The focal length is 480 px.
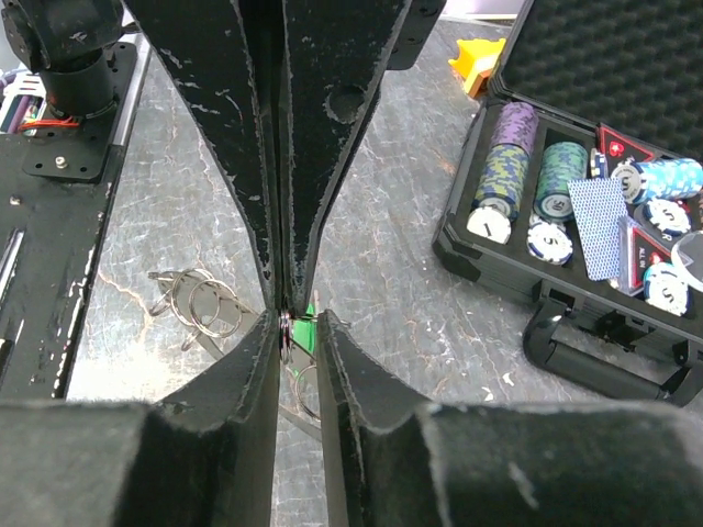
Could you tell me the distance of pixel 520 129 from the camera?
468mm

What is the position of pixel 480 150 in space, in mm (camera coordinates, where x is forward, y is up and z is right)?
(464, 107, 121)

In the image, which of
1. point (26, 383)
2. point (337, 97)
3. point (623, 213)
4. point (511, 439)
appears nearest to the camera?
point (511, 439)

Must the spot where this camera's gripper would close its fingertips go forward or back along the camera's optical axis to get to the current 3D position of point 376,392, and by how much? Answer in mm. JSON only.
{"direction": "back", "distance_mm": 64}

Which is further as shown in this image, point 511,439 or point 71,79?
point 71,79

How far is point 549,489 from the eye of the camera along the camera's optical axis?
31 mm

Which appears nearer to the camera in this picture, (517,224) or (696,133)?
(517,224)

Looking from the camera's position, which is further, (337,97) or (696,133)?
(696,133)

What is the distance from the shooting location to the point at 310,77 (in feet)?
0.29

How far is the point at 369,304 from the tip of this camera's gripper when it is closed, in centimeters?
27.3

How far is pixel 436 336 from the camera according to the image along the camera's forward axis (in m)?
0.42

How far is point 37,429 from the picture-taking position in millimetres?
30

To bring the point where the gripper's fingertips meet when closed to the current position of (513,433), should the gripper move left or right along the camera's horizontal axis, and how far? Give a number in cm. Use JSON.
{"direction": "right", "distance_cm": 2.8}

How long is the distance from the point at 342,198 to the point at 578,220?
8.21 inches

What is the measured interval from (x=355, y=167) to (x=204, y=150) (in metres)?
0.15

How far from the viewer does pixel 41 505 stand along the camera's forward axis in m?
0.03

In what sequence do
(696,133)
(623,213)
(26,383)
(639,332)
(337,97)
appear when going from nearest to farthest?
(337,97) → (26,383) → (639,332) → (623,213) → (696,133)

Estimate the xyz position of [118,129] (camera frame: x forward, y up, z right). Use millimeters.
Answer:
(457, 136, -236)

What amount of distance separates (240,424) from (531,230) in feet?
1.32

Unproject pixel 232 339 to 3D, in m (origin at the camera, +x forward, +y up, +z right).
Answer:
(0.377, -0.062, -0.097)

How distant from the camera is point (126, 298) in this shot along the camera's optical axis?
0.38 metres

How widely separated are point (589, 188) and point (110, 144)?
1.463ft

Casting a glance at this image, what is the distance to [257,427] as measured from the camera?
8.1cm

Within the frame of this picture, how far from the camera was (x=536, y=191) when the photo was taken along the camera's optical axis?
0.45 m

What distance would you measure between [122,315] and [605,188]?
1.409 ft

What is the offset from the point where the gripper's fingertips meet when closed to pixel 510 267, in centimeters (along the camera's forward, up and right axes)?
(25.5, 1.4, 14.6)

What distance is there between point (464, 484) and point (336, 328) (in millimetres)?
94
